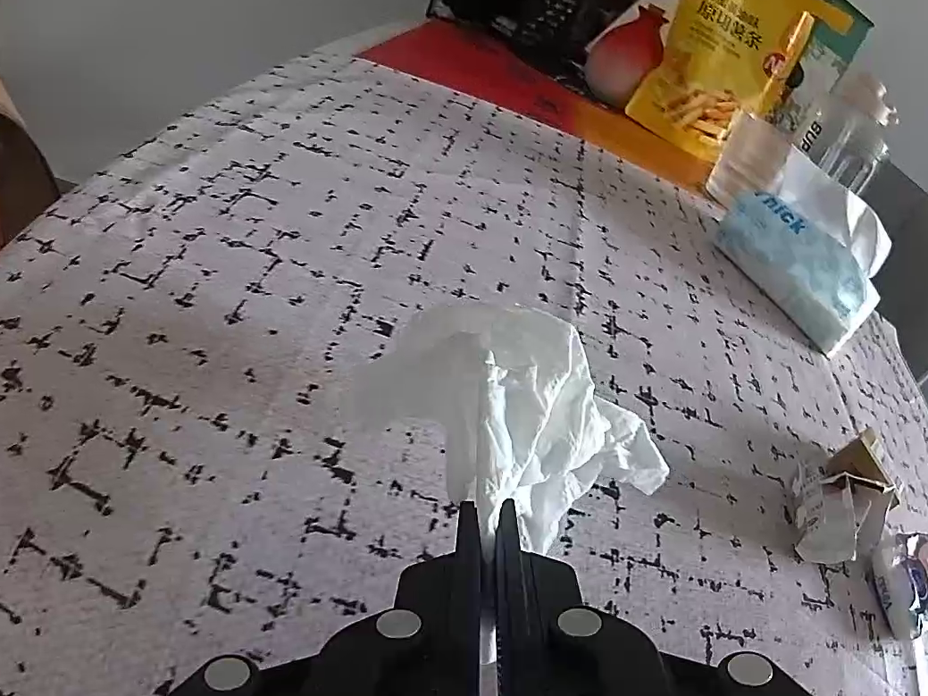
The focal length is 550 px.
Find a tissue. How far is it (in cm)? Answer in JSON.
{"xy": [504, 376], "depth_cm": 13.7}
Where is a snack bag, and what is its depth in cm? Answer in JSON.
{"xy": [741, 26], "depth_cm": 51.9}
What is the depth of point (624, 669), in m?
0.067
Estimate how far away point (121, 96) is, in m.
0.904
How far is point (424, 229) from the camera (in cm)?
28.2
